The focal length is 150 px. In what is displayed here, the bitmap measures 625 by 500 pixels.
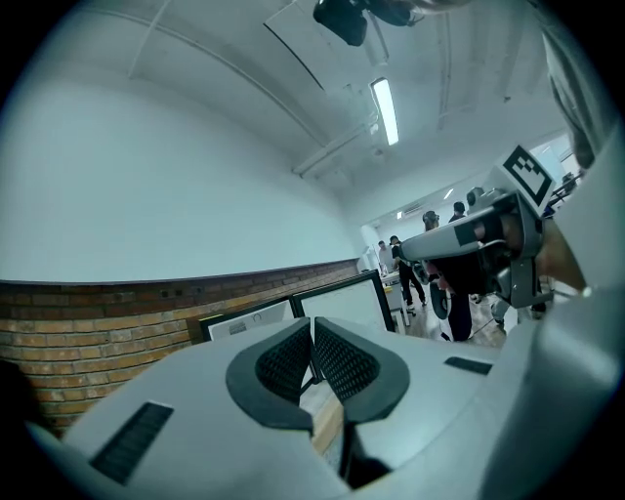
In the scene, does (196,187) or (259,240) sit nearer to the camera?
(196,187)

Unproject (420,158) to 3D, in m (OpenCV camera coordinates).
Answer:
(2.208, -1.870, 2.357)

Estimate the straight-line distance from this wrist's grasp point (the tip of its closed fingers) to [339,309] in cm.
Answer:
57.2

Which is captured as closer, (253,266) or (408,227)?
(253,266)

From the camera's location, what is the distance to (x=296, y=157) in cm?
201.3

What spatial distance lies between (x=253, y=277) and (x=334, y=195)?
2.674 meters

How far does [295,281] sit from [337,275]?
100.5 centimetres

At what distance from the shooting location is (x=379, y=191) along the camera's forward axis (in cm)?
288.3

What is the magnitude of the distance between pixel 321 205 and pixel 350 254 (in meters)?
1.041

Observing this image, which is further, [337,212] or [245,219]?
[337,212]

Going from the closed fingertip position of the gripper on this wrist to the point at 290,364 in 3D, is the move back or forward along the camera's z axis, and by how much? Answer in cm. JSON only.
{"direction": "back", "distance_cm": 3.1}

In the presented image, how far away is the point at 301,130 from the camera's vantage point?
159.6 cm

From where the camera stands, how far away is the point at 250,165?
117.6cm

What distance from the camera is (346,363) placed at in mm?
72

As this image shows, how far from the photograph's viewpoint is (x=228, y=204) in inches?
34.52

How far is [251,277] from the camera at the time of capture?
1005 millimetres

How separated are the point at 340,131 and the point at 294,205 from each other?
1.420 metres

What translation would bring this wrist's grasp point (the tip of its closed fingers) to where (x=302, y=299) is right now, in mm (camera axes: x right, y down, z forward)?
(-57, 174, 537)

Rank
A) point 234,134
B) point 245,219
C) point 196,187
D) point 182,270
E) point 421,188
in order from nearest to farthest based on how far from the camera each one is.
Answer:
point 182,270
point 196,187
point 245,219
point 234,134
point 421,188

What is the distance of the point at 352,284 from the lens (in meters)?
0.636

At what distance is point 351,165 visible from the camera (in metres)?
2.589

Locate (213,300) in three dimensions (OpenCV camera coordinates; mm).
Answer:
(-576, 296, 733)

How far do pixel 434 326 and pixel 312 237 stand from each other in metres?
2.649

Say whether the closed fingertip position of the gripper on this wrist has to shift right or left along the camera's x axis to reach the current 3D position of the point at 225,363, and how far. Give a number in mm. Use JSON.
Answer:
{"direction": "left", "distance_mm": 48}

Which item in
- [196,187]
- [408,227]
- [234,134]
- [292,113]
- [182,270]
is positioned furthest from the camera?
[408,227]

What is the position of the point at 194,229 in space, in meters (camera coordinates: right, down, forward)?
(-0.623, -0.102, 0.652)

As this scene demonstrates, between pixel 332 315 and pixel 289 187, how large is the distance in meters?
1.479
